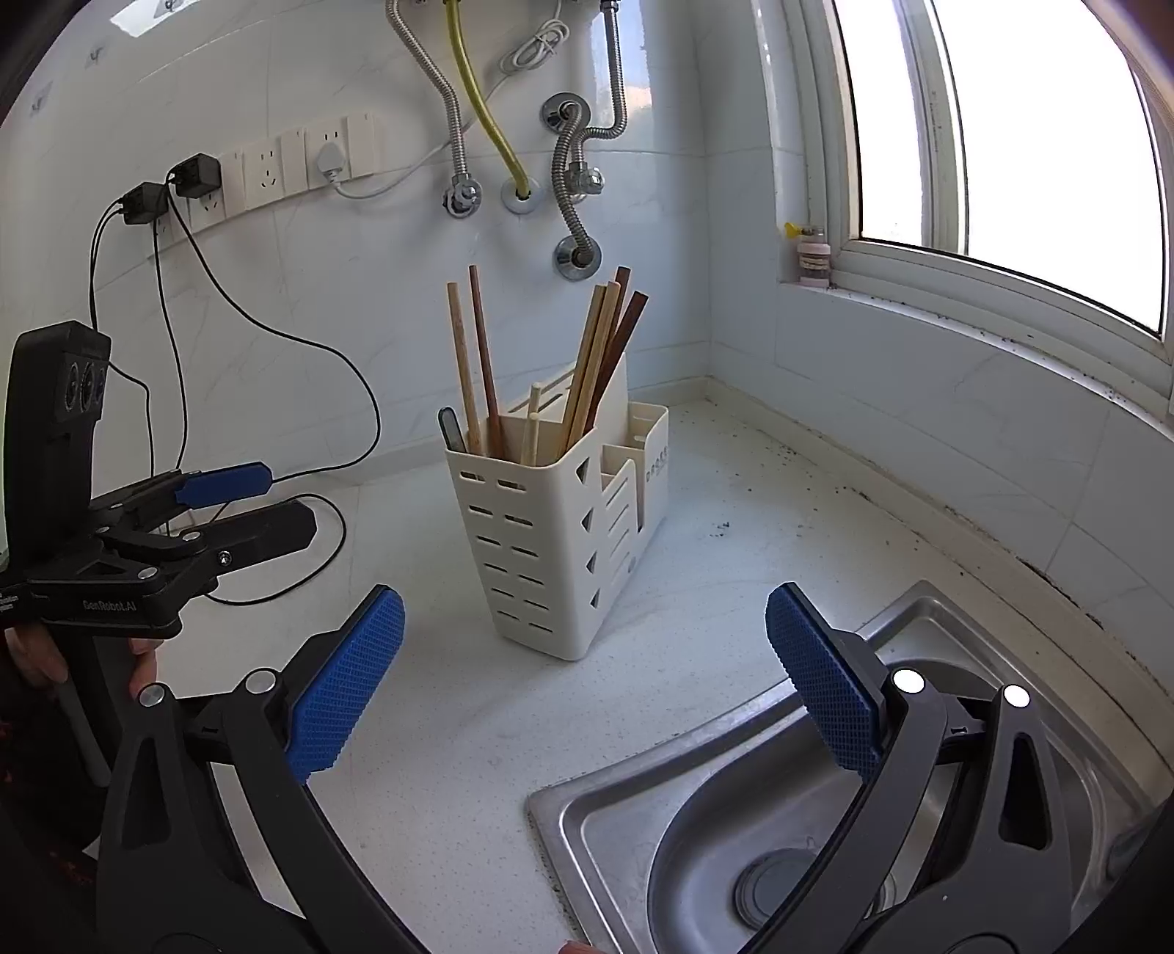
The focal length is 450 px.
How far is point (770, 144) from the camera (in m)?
0.429
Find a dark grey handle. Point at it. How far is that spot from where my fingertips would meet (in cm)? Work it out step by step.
Where the fingertips would meet: pixel (588, 588), depth ≈ 12.9 cm
Dark grey handle: pixel (453, 429), depth ≈ 26.5 cm
Forward = object depth − fingertip depth = 26.5 − 12.9 = 13.6 cm
Right of the fingertips ≈ -8.0 cm
Down from the fingertips ≈ -5.7 cm
Straight-line distance = √(forward² + right² + down²) = √(13.6² + (-8.0)² + (-5.7)²) = 16.8 cm
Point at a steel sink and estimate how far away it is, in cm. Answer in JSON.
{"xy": [661, 778], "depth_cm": 22.9}
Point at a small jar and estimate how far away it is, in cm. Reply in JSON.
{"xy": [813, 257], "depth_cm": 47.4}
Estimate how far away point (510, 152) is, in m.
0.431
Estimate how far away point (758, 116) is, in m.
0.424
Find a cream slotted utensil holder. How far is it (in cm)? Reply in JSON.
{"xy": [544, 544], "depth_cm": 25.7}
